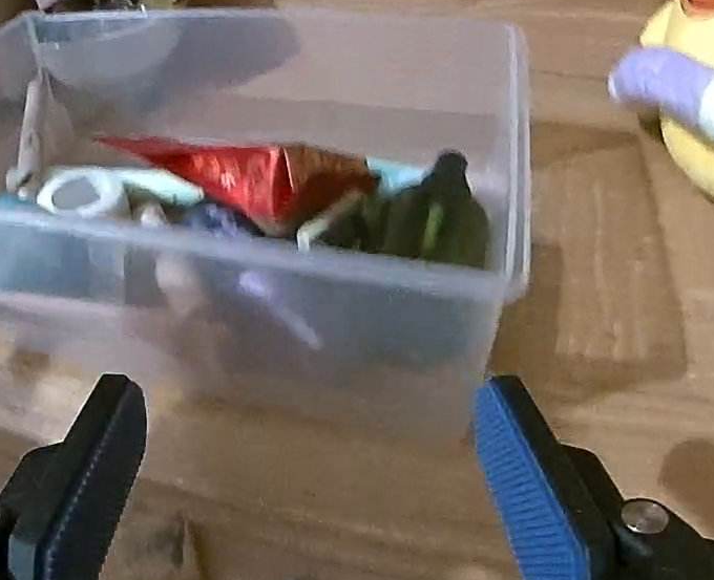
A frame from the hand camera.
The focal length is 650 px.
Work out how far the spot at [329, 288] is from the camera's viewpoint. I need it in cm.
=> That's 16cm.
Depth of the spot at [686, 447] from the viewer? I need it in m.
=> About 0.19m.
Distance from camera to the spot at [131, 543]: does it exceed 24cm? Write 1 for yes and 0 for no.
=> 0
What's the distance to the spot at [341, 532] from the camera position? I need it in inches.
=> That's 7in.
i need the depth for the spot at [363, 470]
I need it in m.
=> Maybe 0.20m.
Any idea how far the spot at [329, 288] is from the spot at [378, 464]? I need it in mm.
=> 67mm or so.
